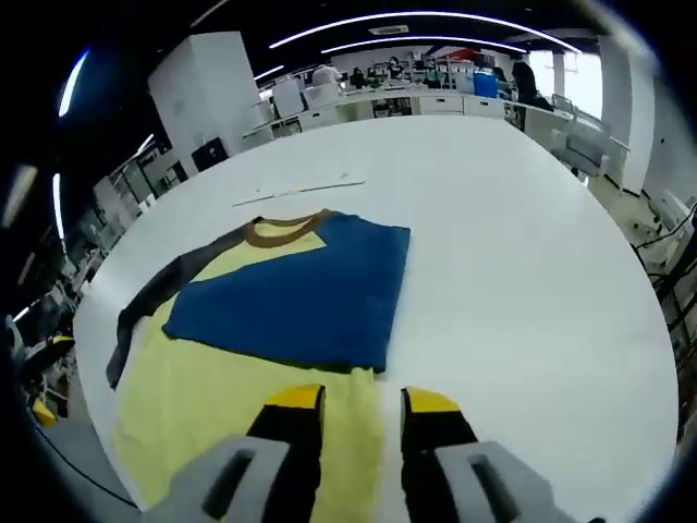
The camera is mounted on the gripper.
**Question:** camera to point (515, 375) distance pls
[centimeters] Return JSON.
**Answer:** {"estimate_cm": 12.8}

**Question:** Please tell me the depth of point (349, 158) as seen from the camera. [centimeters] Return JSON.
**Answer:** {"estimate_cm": 45.4}

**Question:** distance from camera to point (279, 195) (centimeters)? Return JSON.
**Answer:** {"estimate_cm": 39.7}

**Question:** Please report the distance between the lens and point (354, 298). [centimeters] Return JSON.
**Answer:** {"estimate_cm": 19.8}

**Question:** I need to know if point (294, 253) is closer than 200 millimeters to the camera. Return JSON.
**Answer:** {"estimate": false}

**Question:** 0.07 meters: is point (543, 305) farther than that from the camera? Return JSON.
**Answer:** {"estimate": true}

